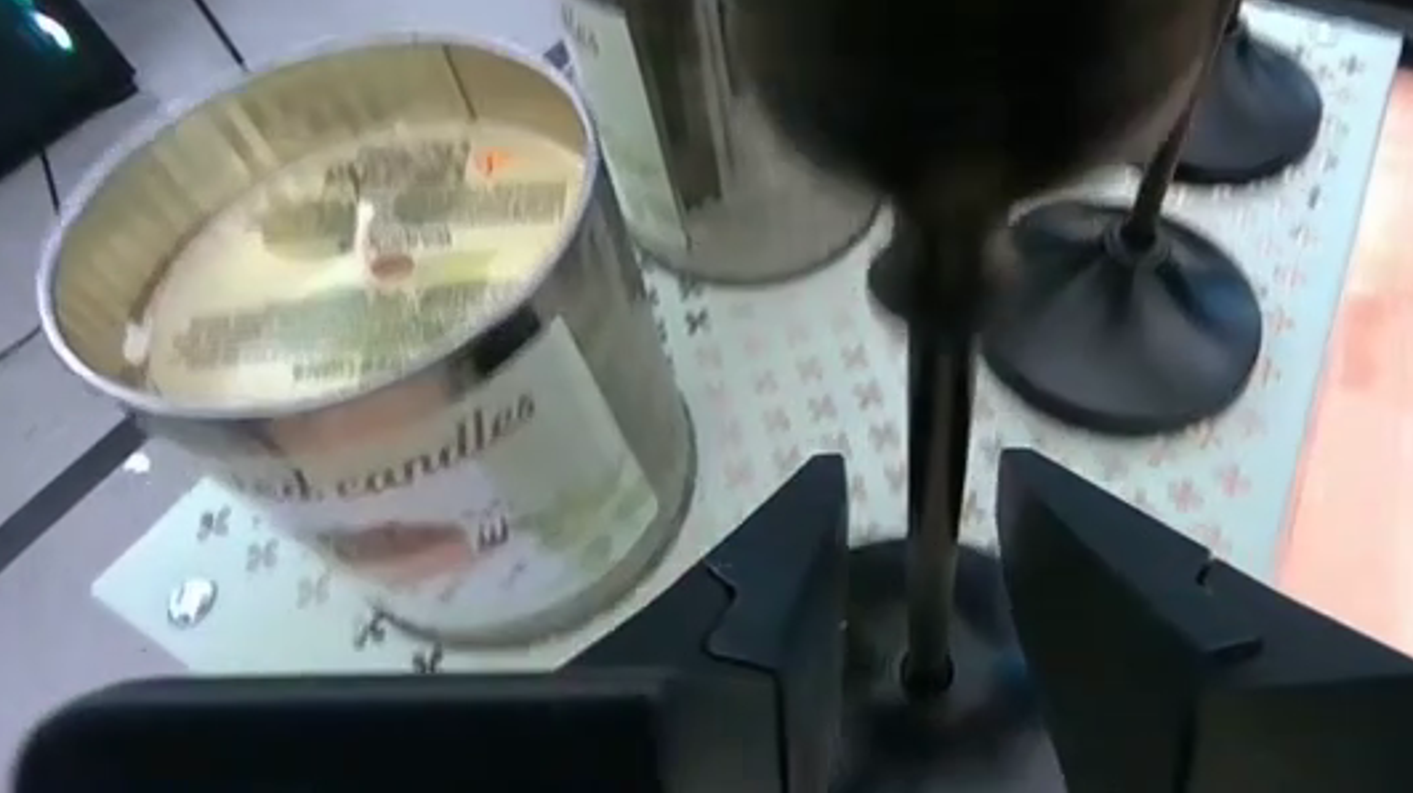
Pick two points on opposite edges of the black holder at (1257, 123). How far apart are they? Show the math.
True span ~ 3.6 cm
Edge pixels: (1235, 183), (1279, 51)
Span in the image = sqrt((1279 - 1235)**2 + (183 - 51)**2) = 139 px
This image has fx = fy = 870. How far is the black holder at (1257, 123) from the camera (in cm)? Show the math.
Depth = focal length * true span / span in the image = 870 * 3.6 / 139 = 22.5 cm
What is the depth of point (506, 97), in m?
0.120
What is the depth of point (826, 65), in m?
0.062
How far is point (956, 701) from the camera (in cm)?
12.6
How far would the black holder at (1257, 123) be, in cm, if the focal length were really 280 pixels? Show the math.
Depth = focal length * true span / span in the image = 280 * 3.6 / 139 = 7.3 cm
